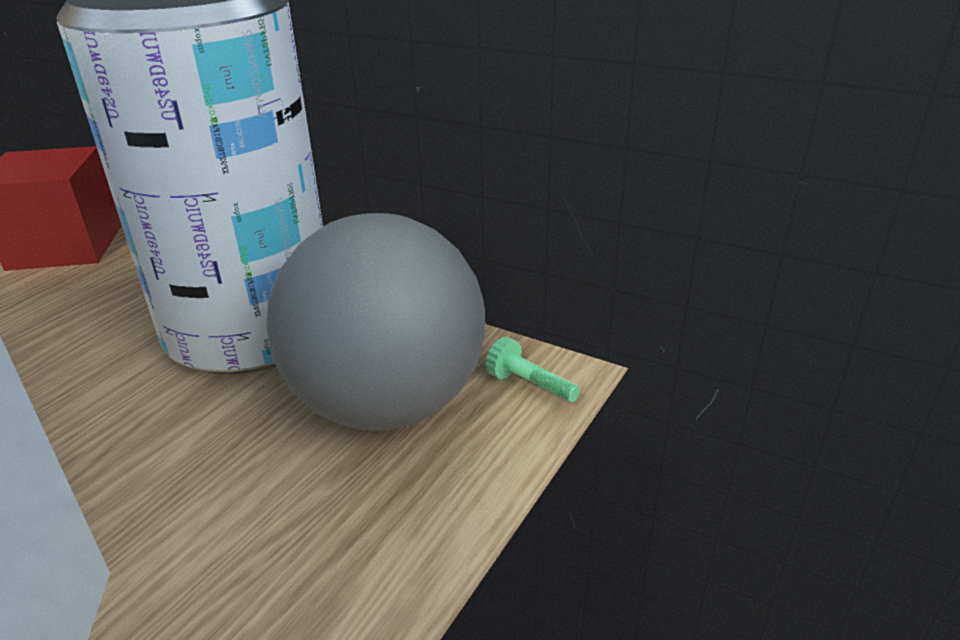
[INFO] closest to lens, the can located at (200, 160) or the bolt located at (512, 362): can
[INFO] d(the can located at (200, 160), the cube located at (55, 209)) (cm): 14.6
[INFO] the cube located at (55, 209) camera distance (cm): 31.8
[INFO] farthest of the spot at pixel (486, 14) and the ball located at (375, 321): spot at pixel (486, 14)
[INFO] sensor-to-spot at pixel (206, 222) distance (cm): 22.5
[INFO] the spot at pixel (362, 334) depth estimate (cm): 19.4
[INFO] nearest pick (the spot at pixel (355, 382), the spot at pixel (646, 582)): spot at pixel (355, 382)
[INFO] depth at the spot at pixel (277, 284) (cm): 21.0
